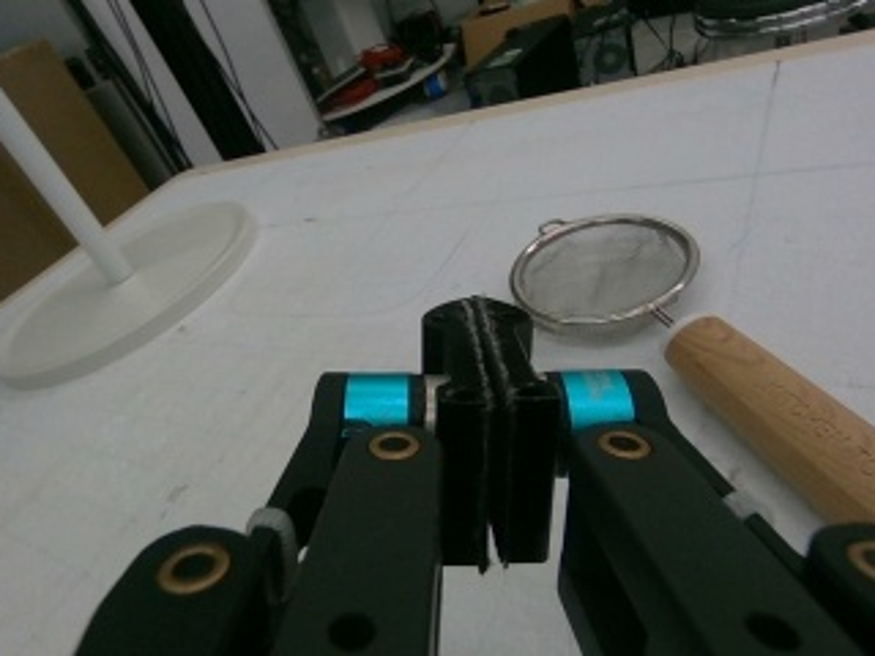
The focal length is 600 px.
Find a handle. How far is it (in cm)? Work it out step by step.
Pixel: (859, 476)
Opposite edges: (804, 494), (861, 417)
Apparent span = sqrt((861 - 804)**2 + (494 - 417)**2) = 96 px
Actual span ~ 2.2 cm
Depth = focal length * actual span / apparent span = 600 * 2.2 / 96 = 13.8 cm
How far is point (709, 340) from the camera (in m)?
0.170
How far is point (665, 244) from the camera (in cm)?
23.7
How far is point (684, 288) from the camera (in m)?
0.207
